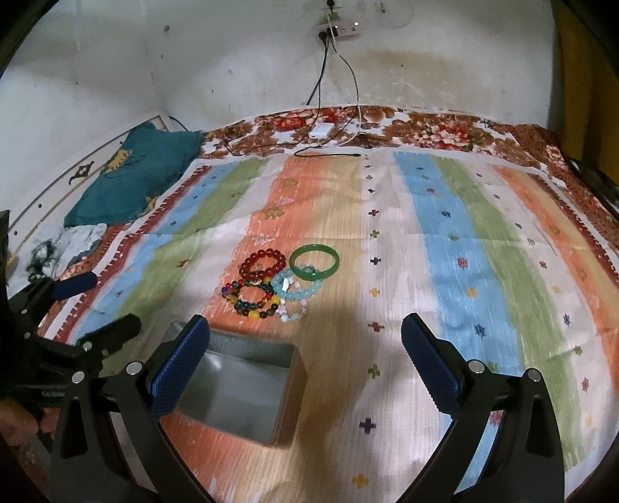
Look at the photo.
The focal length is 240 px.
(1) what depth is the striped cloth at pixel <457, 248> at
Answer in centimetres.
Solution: I'd say 32.8 centimetres.
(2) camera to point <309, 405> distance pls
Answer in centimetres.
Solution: Roughly 20.0 centimetres.
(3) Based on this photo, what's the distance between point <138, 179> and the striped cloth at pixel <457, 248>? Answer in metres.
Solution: That's roughly 0.862 metres.
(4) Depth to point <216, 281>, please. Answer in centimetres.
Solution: The camera is 34.8 centimetres from point <216, 281>.
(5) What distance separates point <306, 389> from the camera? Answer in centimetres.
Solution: Depth: 21.5 centimetres.
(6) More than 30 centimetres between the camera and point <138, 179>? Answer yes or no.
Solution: Yes.
